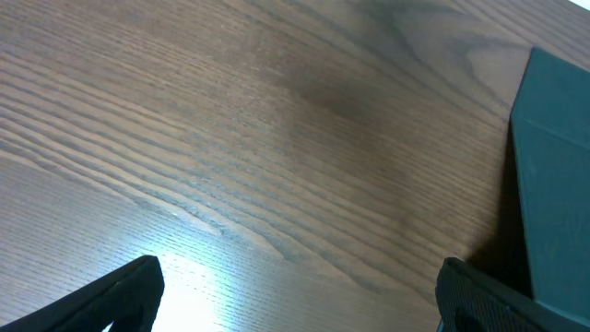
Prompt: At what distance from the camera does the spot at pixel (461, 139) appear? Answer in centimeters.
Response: It's about 29.2 centimeters away.

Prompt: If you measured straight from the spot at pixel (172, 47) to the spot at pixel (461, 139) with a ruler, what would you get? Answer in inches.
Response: About 11.2 inches apart.

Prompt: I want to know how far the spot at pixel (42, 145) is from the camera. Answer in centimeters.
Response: Looks like 24.8 centimeters.

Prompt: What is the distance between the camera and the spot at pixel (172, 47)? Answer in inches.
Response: Somewhere near 10.4 inches.

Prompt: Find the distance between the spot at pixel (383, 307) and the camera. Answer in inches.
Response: That's 10.9 inches.

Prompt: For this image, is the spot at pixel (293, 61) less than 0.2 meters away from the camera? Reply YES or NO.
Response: NO

